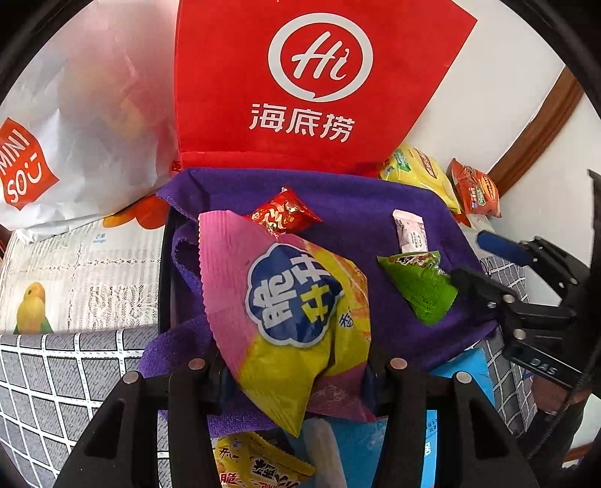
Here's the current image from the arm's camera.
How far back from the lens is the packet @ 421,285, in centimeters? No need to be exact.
roughly 18 centimeters
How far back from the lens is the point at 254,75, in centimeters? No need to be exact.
roughly 13 centimeters
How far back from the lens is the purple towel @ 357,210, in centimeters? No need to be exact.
roughly 26 centimeters
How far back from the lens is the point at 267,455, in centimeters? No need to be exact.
roughly 11 centimeters
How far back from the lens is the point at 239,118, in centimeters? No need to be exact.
roughly 17 centimeters
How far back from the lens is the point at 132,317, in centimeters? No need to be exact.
roughly 15 centimeters
